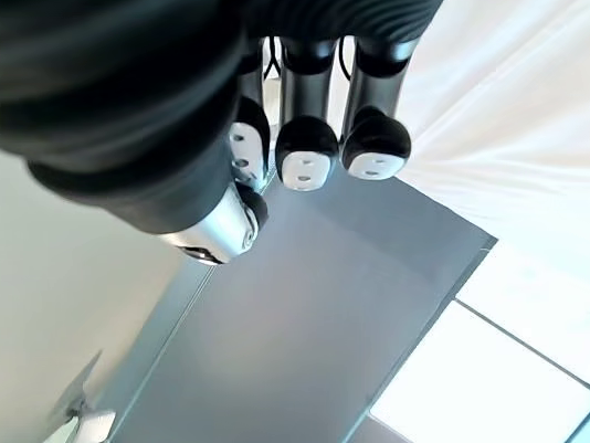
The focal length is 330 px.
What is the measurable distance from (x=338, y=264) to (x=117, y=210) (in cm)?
125.3

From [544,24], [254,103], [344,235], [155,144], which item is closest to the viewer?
[155,144]

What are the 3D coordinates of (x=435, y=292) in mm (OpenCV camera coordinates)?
(547, 276, 1331)

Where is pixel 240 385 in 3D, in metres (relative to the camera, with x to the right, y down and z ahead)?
(-0.227, 0.679, 1.362)

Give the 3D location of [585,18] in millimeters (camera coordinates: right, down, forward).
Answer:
(190, -133, 227)

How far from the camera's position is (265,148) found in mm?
119

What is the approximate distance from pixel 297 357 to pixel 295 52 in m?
1.386

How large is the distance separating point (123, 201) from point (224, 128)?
2.4 cm

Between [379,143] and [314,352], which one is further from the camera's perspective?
[314,352]

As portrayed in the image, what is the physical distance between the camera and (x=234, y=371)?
4.429 feet

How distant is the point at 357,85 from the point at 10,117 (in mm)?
96

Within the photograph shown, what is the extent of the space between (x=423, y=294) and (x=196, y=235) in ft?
4.526

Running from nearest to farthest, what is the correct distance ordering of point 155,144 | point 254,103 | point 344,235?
point 155,144 < point 254,103 < point 344,235

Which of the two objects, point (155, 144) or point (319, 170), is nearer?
point (155, 144)

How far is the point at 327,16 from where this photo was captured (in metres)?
0.069

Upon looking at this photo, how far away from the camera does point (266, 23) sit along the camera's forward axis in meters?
0.069

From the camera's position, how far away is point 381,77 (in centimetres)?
10.7

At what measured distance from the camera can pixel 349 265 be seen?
1294mm

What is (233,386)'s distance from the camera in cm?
136.2

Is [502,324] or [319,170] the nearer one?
[319,170]

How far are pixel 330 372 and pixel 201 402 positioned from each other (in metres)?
0.556

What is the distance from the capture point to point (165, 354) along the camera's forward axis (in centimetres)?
132.1

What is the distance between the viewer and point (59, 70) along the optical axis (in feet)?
0.134
